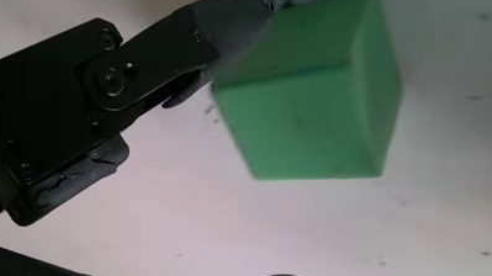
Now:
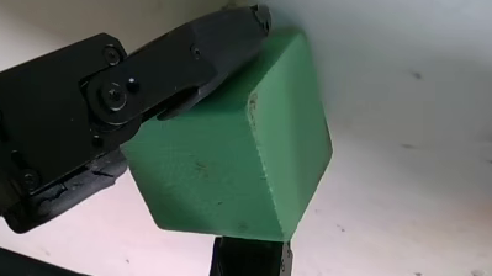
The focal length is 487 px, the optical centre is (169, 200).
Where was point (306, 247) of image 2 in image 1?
[364, 225]
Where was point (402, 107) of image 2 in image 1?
[470, 55]
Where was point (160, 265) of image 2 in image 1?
[215, 257]
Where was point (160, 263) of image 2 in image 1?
[215, 254]
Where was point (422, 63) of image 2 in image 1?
[491, 3]
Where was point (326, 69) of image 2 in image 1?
[393, 18]
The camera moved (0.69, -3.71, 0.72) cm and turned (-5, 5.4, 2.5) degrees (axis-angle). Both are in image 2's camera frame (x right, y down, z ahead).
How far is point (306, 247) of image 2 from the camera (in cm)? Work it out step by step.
Same point in image 1: (364, 225)
Lens distortion: small
Without the rotation = (364, 225) rotated by (5, -5.4, -2.5) degrees = (312, 175)
Shift in y = 175 - 247 = -72 px
Pixels from centre = 175 - 200 = -25 px
Depth = (focal length * move down - pixels from centre * move ahead) / shift = (487 * (-3.71) - (-25) * 0.72) / (-72) = (-1806.77 - (-18)) / (-72) = -1788.77 / (-72) = 24.8 cm
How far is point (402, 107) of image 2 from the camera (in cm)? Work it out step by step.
Same point in image 1: (470, 55)
Lens distortion: small
Without the rotation = (470, 55) rotated by (5, -5.4, -2.5) degrees = (411, 4)
Shift in y = 4 - 107 = -103 px
Pixels from centre = 4 - 200 = -196 px
Depth = (focal length * move down - pixels from centre * move ahead) / shift = (487 * (-3.71) - (-196) * 0.72) / (-103) = (-1806.77 - (-141.12)) / (-103) = -1665.65 / (-103) = 16.2 cm
